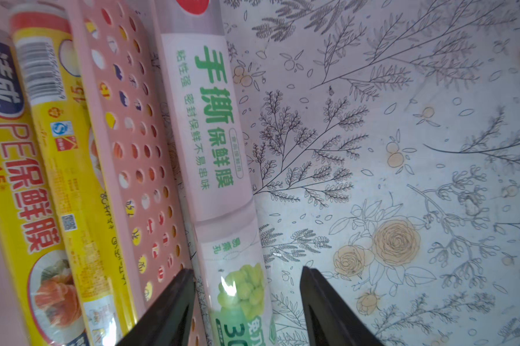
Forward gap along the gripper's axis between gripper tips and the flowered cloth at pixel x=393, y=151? Still 8.9 centimetres.
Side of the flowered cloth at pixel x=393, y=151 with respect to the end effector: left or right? Easy: right.
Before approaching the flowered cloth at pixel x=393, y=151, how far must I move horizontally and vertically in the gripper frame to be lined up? It's 12.0 centimetres to the right and 3.0 centimetres up in the gripper's frame.
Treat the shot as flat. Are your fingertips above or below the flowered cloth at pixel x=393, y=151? In the shot, the fingertips are below the flowered cloth at pixel x=393, y=151.
